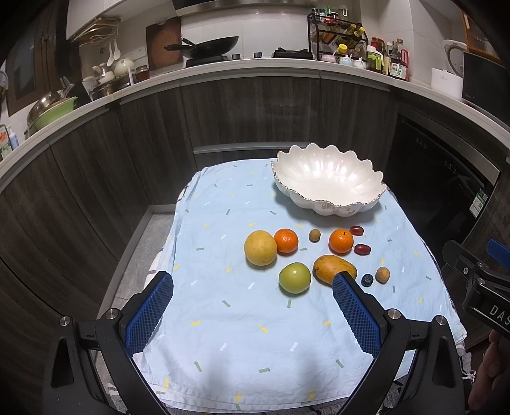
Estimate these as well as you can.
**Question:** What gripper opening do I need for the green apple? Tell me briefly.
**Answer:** Just about 4.9 centimeters.

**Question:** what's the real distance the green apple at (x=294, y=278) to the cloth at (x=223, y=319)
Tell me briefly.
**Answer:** Around 12.0 centimeters, point to point.

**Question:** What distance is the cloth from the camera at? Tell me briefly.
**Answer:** Its depth is about 25.7 centimeters.

